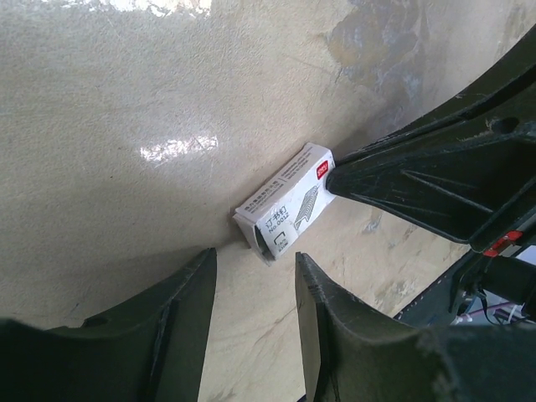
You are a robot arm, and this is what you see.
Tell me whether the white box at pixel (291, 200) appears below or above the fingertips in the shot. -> above
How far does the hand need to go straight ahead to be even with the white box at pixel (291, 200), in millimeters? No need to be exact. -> 25
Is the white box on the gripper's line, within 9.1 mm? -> no
